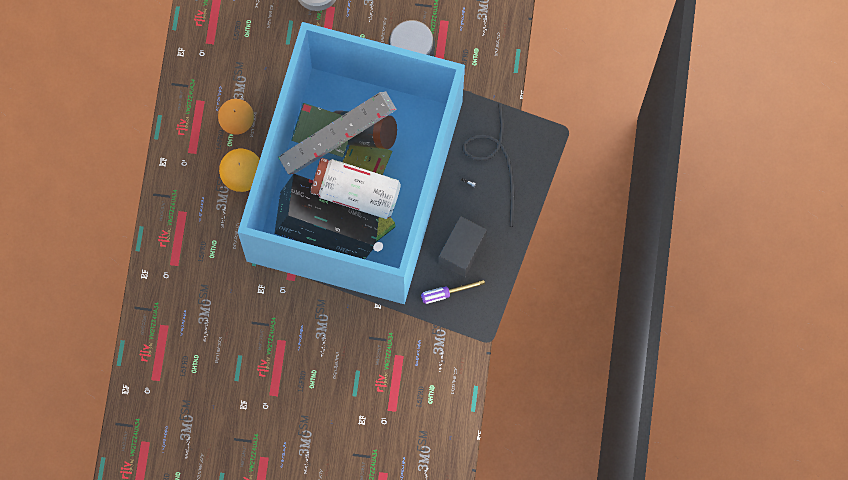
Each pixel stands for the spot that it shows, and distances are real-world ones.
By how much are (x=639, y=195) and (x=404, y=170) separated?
24.02 inches

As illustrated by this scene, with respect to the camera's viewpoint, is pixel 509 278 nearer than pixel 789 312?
Yes

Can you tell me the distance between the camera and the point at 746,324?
4863 mm

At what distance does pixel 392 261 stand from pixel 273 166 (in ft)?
0.929

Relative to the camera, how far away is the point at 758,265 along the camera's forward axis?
489.5 cm

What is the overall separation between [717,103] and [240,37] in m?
1.229

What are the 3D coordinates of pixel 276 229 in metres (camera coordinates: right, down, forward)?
(-0.261, -0.019, 4.022)

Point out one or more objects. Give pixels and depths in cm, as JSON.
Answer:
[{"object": "jar", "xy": [355, 188], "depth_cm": 398.7}]

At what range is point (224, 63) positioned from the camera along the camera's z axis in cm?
424.4

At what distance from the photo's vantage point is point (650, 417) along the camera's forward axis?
3844mm

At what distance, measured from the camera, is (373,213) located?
4013mm

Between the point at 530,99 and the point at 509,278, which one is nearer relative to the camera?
the point at 509,278

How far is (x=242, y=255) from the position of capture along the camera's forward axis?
415.5 centimetres

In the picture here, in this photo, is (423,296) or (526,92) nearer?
(423,296)

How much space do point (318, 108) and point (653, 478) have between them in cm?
122.7

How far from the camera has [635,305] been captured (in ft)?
14.075

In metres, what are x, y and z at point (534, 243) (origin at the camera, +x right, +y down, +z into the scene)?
(0.239, 0.008, 4.904)

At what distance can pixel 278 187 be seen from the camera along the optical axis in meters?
4.183
